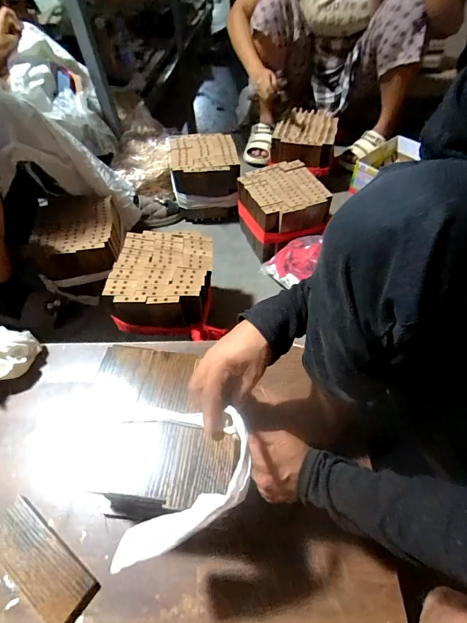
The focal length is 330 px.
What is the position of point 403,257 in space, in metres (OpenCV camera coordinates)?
(0.115, -0.036, 0.222)

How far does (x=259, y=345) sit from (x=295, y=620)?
14.22 inches

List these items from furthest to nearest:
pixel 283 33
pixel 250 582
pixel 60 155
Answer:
pixel 283 33 → pixel 60 155 → pixel 250 582

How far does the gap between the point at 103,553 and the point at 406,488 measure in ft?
1.372

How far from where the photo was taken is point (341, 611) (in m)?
0.419

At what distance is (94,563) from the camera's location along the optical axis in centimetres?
45.6

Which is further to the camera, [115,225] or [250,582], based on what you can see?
[115,225]

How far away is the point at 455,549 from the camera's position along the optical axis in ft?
0.888

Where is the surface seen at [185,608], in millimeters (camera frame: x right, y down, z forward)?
(-62, 387, 428)

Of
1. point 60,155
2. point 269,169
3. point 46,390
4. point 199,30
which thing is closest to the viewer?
point 46,390

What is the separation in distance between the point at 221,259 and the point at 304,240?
242mm

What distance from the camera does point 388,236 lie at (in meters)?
0.225

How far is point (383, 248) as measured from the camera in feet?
0.752

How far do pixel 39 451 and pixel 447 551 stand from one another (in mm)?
574

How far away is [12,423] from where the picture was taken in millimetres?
575

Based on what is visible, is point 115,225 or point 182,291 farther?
point 115,225

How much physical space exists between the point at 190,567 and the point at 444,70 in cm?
197.2

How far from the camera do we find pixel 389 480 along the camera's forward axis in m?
0.334

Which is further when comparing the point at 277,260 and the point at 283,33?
the point at 283,33

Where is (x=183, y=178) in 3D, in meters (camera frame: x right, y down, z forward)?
(-0.146, -0.384, 0.949)

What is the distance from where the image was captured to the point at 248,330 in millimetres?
385

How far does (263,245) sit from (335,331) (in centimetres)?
62.4

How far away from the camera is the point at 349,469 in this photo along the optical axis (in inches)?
14.64
